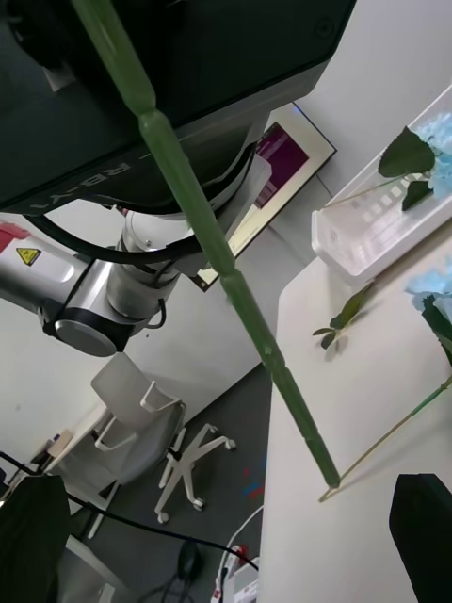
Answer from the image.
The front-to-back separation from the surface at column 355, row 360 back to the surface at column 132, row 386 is 6.3 ft.
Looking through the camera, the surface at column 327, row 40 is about 0.3 ft away.
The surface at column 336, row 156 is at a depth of 7.1 ft.
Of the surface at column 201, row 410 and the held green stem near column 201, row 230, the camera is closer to the held green stem near column 201, row 230.
